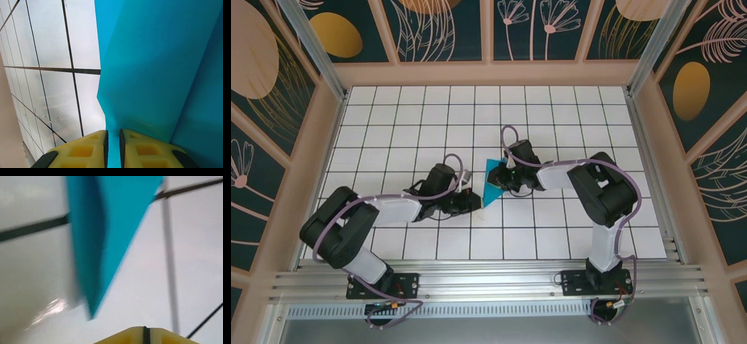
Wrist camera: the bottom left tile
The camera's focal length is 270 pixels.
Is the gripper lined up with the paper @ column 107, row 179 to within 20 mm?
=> Nope
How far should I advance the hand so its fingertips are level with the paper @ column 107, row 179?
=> 0.045 m
